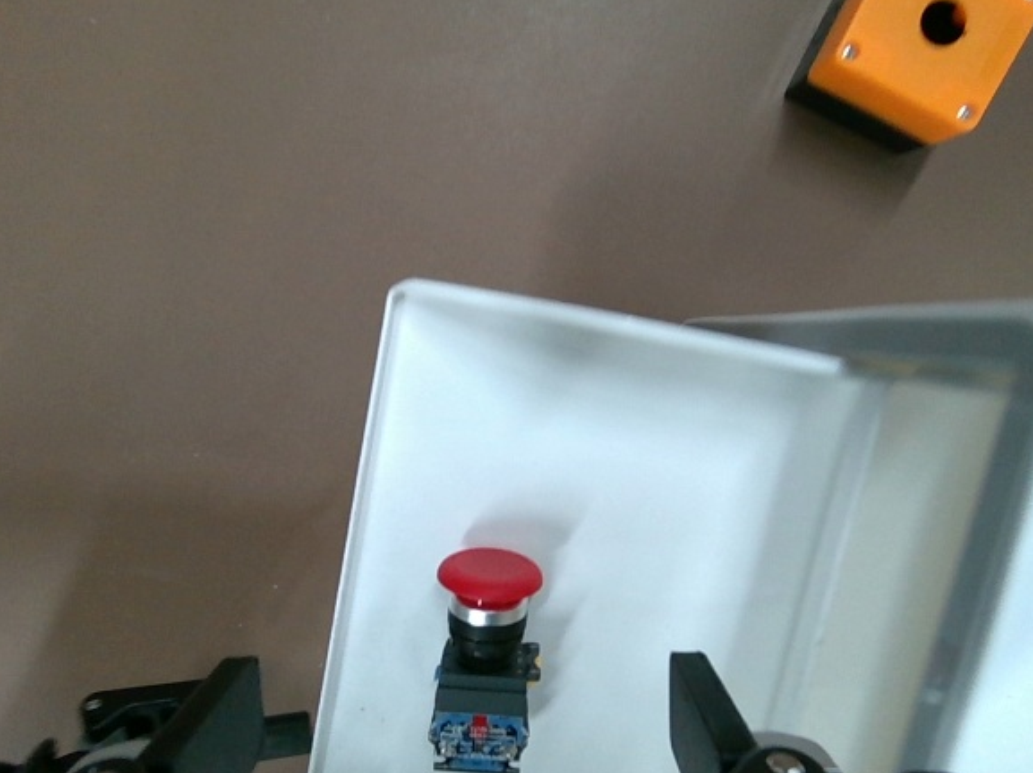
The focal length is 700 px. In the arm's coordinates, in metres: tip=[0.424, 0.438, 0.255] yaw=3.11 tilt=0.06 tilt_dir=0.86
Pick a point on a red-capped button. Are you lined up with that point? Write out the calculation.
Red-capped button: pixel (493, 580)
Spot straight below the gripper: (490, 522)
Offset right in the image: about 0.003 m
Offset up in the image: about -0.011 m
Image right, in the arm's axes = (cos(yaw), sin(yaw)) = (cos(3.11), sin(3.11)) = (-1.000, 0.032)
Image up, in the arm's axes = (-sin(yaw), cos(yaw)) = (-0.032, -1.000)
Move = offset right * image right + offset up * image up = 0.003 * (-1.000, 0.032) + (-0.011) * (-0.032, -1.000) = (-0.003, 0.011) m
Target = tip + move = (0.424, 0.438) + (-0.003, 0.011) = (0.421, 0.449) m
Length of the move = sqrt((-0.003)^2 + 0.011^2) = 0.011 m
Lined up (within 0.02 m)? 0.011 < 0.02, so yes
